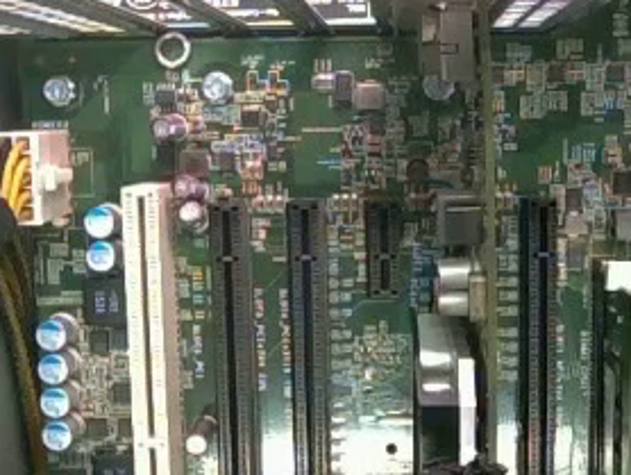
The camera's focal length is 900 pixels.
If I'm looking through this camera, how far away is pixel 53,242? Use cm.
Around 25cm.
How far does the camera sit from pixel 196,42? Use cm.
Around 24cm.
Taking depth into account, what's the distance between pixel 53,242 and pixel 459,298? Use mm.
~119mm
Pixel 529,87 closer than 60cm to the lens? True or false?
true
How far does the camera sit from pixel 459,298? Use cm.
19cm, roughly.
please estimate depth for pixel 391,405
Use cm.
Depth: 24cm.
